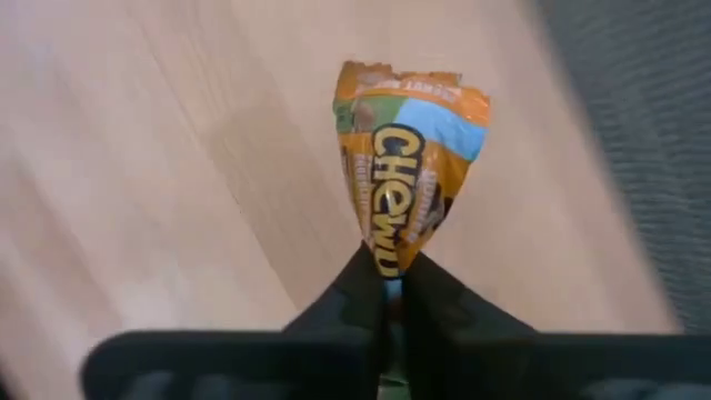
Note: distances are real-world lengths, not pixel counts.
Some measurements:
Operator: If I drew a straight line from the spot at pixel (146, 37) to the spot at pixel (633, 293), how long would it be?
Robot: 25.4 centimeters
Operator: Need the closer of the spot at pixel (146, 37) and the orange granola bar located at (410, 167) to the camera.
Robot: the orange granola bar located at (410, 167)
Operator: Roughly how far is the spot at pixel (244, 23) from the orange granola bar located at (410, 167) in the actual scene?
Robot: 12.7 centimeters
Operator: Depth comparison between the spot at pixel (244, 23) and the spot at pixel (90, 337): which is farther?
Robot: the spot at pixel (90, 337)
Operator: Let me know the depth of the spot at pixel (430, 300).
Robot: 6.7 centimeters
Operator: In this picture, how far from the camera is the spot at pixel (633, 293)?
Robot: 15.9 centimeters
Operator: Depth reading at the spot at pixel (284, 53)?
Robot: 16.0 centimeters
